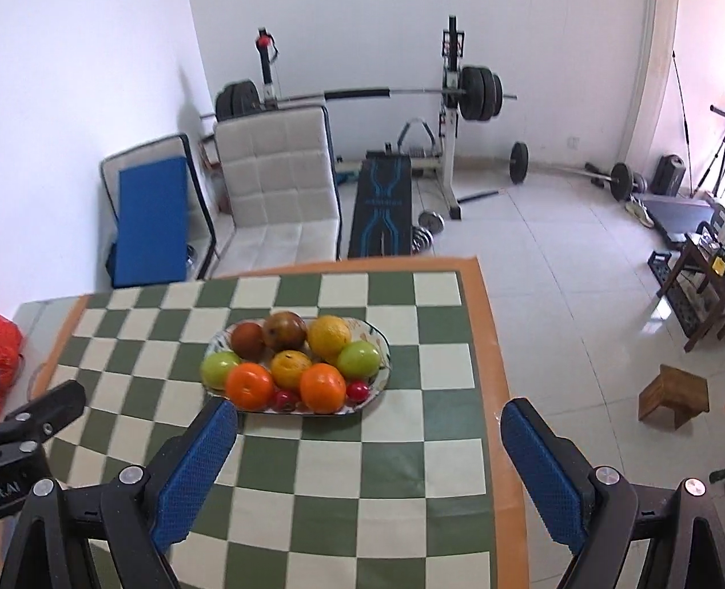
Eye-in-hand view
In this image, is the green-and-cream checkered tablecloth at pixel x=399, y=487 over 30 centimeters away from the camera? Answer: Yes.
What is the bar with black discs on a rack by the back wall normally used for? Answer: Weightlifting
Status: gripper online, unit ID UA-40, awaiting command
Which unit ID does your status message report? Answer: UA-40
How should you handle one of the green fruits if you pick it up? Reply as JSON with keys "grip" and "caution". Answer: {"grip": "close both fingers gently around its widest part", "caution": "avoid squeezing hard enough to bruise it or knocking the neighbouring fruit"}
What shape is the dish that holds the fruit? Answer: Oval
